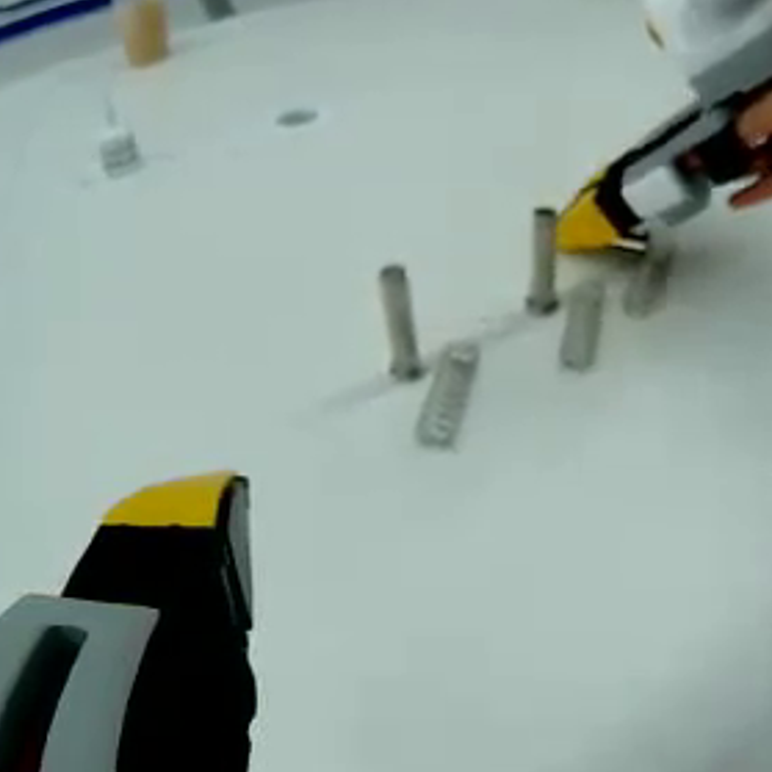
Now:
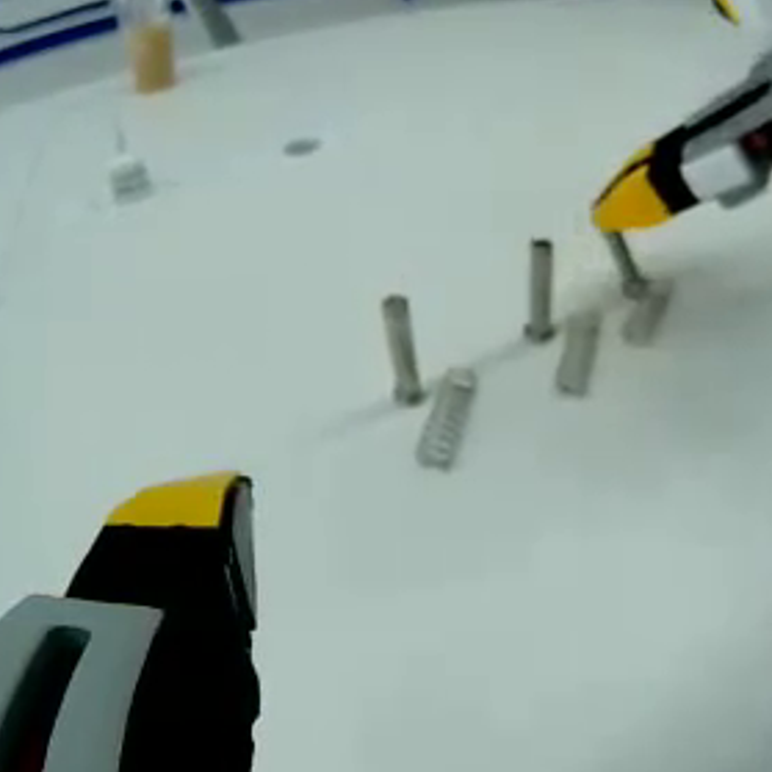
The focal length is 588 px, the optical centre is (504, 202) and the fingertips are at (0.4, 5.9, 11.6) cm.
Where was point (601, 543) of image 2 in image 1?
[605, 527]
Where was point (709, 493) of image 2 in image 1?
[710, 479]
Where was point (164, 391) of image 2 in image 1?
[156, 372]
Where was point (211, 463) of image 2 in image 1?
[205, 446]
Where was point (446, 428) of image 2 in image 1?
[445, 406]
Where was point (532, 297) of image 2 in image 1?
[535, 267]
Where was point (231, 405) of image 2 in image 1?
[224, 388]
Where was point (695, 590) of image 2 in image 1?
[699, 579]
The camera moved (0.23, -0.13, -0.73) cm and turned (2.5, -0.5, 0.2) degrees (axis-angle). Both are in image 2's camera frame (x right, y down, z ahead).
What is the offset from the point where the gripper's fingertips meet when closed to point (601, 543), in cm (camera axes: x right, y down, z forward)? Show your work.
Match in image 1: (605, 527)
Lens distortion: too large to triangulate
Depth ≈ 20.0 cm
Right of the camera ≈ 3.8 cm
Down from the camera ≈ 13.3 cm
From the fingertips = (right, down, depth) - fingertips = (3.8, 13.3, 20.0) - (0.4, 5.9, 11.6) = (3.4, 7.4, 8.4) cm
Between the fingers? no
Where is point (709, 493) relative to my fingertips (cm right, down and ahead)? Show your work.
Match in image 1: (710, 479)
Lens distortion: too large to triangulate
Depth ≈ 21.7 cm
Right of the camera ≈ 8.7 cm
Down from the camera ≈ 12.4 cm
From the fingertips = (right, down, depth) - fingertips = (8.7, 12.4, 21.7) - (0.4, 5.9, 11.6) = (8.3, 6.5, 10.1) cm
Between the fingers? no
